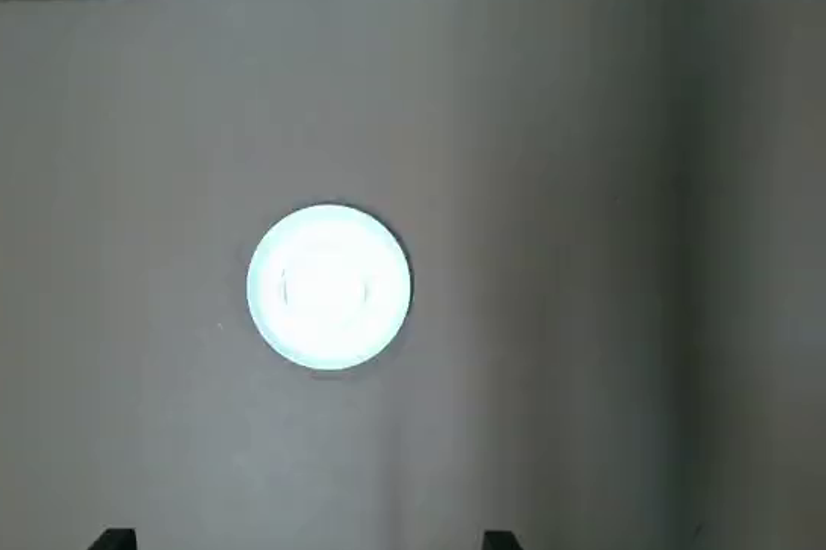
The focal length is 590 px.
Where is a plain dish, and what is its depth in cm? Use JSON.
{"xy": [329, 287], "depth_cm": 68.0}
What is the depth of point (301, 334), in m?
0.684
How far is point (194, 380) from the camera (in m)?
0.702
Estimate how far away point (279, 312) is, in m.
0.682
